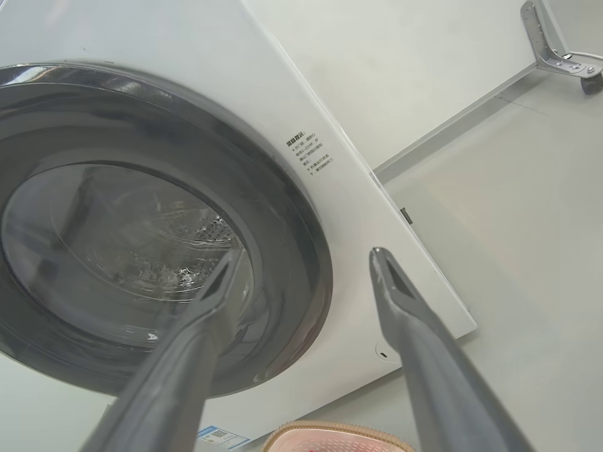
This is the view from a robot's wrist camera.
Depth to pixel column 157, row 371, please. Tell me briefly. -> Pixel column 157, row 371 is at a depth of 6.7 cm.
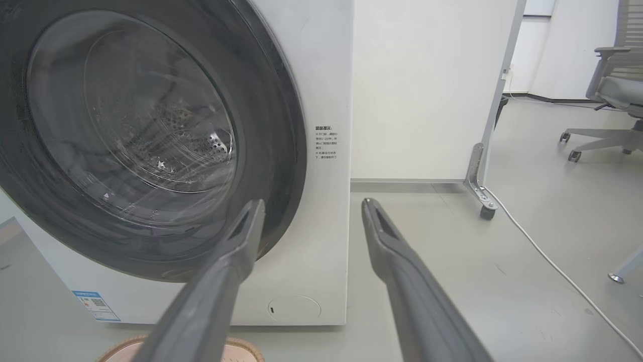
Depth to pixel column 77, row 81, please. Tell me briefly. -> Pixel column 77, row 81 is at a depth of 33.2 cm.
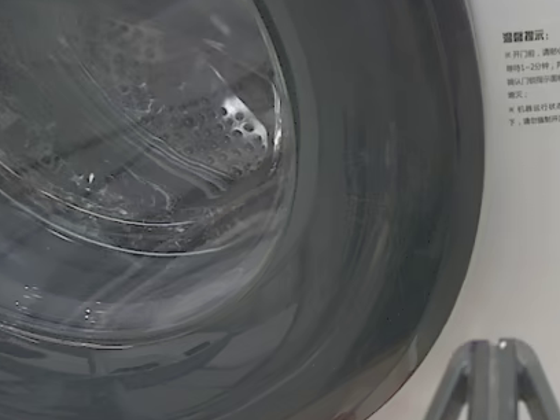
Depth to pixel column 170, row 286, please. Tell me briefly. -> Pixel column 170, row 286 is at a depth of 48.1 cm.
